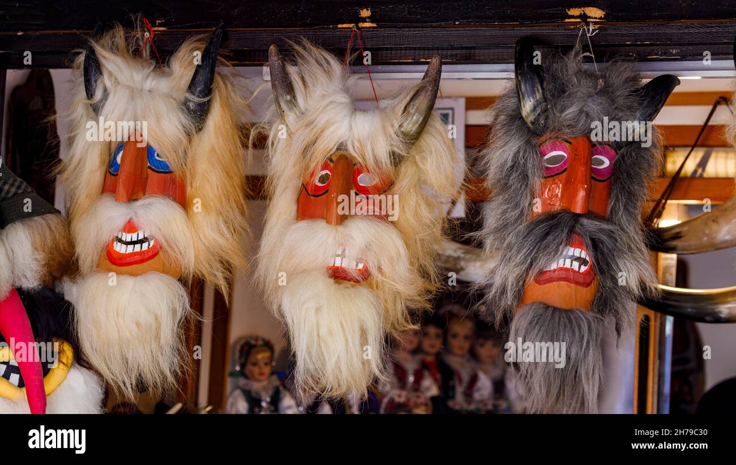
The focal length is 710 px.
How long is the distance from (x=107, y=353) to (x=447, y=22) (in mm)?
1200

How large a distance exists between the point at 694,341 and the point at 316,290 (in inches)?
97.7

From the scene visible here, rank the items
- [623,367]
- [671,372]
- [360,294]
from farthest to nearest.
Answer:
[671,372] > [623,367] > [360,294]

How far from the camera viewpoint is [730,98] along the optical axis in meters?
2.25

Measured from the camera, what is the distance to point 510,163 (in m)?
1.74

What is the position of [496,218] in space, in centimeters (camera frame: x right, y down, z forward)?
(32, -3, 176)

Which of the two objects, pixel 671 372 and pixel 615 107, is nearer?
pixel 615 107

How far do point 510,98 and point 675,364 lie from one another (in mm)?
2144

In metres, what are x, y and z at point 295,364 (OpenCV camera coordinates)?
(-0.18, 0.33, 1.78)

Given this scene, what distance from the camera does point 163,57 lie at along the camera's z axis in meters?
1.98

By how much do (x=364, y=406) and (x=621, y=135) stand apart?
43.9 inches

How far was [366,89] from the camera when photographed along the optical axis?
226cm

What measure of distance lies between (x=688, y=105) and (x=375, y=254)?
1.61 m

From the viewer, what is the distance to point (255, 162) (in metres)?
2.44

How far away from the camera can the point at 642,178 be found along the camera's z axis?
1.72m

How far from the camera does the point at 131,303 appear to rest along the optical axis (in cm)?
171

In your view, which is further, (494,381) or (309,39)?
(494,381)

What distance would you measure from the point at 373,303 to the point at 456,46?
71 centimetres

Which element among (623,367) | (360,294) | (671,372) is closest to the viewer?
(360,294)

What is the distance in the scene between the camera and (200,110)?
70.6 inches

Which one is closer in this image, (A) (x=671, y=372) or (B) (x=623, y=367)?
(B) (x=623, y=367)

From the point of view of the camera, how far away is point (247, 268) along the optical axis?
192cm
